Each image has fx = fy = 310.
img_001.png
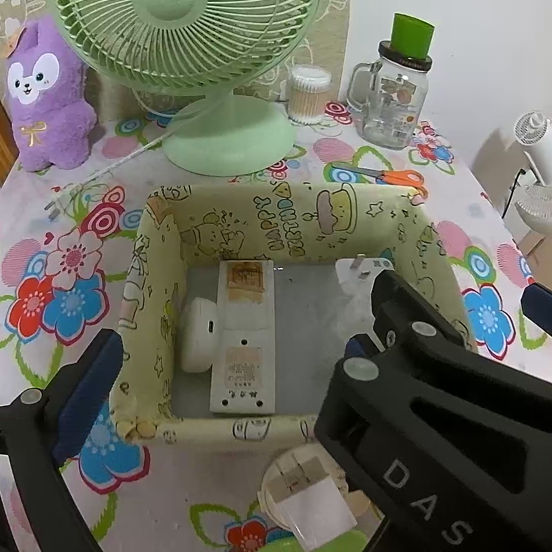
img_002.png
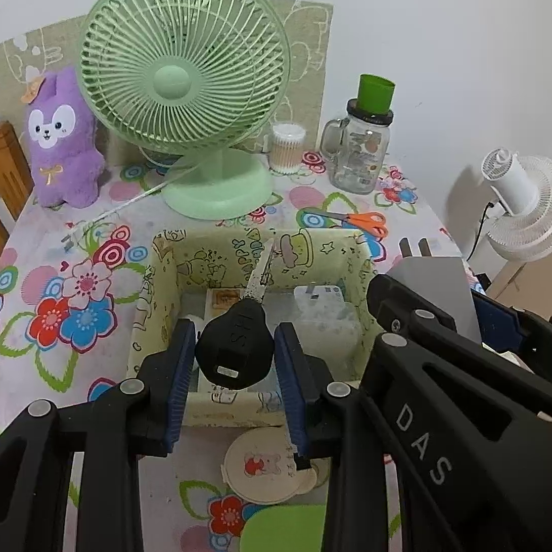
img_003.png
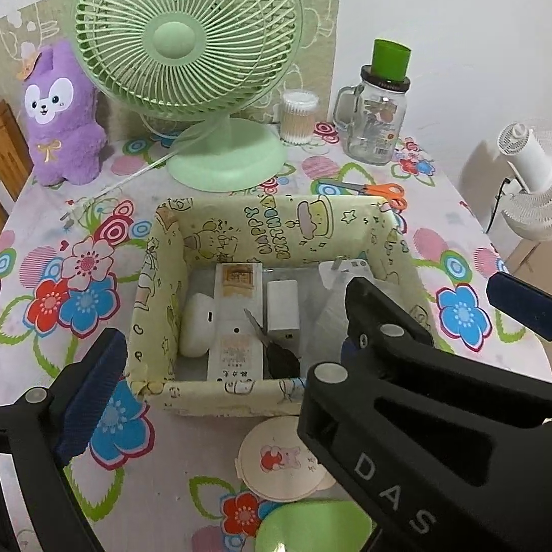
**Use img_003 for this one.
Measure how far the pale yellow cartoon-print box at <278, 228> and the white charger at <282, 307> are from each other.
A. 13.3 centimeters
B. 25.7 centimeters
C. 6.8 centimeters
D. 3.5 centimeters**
C.

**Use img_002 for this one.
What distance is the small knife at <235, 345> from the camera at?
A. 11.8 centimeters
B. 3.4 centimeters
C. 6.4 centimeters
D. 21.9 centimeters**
A.

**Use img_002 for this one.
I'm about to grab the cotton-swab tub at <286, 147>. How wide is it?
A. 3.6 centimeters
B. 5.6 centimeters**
B.

